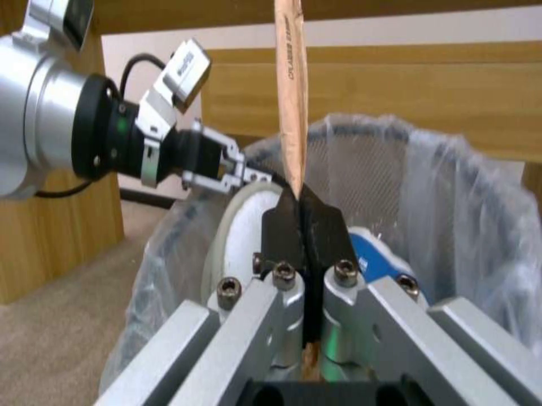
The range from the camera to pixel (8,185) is 18 centimeters.
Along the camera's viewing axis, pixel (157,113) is 20 centimeters out.
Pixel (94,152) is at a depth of 19 centimeters.
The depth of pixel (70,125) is 18 centimeters.
